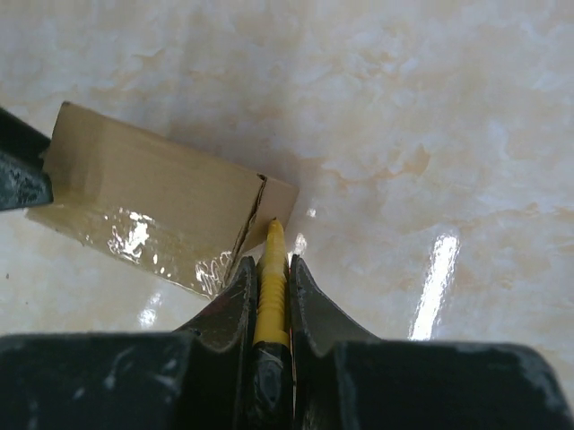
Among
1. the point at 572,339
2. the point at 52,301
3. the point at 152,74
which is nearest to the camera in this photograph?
the point at 572,339

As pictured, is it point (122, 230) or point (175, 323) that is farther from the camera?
point (175, 323)

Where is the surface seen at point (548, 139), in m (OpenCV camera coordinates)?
(0.169, -0.051, 0.224)

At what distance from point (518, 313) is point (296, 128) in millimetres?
195

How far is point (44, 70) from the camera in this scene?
287mm

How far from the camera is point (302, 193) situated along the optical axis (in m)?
0.252

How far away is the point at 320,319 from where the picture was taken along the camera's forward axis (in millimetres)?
85

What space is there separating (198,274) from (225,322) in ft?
0.256

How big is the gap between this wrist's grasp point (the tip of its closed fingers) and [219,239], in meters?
0.028

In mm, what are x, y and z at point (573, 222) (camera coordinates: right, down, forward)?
(184, 3, 223)

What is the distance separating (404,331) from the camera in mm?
242

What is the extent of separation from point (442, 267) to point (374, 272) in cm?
4.5

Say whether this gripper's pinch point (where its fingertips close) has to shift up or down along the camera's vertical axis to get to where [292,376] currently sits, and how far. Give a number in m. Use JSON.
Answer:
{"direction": "down", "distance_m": 0.018}

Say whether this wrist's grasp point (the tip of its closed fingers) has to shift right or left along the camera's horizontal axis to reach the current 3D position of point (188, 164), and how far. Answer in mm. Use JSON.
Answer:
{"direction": "left", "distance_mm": 40}

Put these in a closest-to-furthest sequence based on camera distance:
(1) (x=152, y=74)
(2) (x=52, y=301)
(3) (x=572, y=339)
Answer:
1. (3) (x=572, y=339)
2. (1) (x=152, y=74)
3. (2) (x=52, y=301)

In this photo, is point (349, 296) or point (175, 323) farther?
point (175, 323)

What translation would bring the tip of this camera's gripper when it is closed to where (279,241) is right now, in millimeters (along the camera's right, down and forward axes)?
(0, -10, 2)

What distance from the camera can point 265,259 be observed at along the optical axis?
0.443 feet

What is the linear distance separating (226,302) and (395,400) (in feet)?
0.235

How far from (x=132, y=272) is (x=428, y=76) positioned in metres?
0.262

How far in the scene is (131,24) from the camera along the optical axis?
0.272 metres

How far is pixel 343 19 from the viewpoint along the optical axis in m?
0.244

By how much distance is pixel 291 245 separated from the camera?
0.255m

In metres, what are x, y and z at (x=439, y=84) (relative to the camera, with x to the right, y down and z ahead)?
(0.102, -0.090, 0.235)

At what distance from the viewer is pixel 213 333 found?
76mm

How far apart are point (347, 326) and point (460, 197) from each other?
0.621 ft
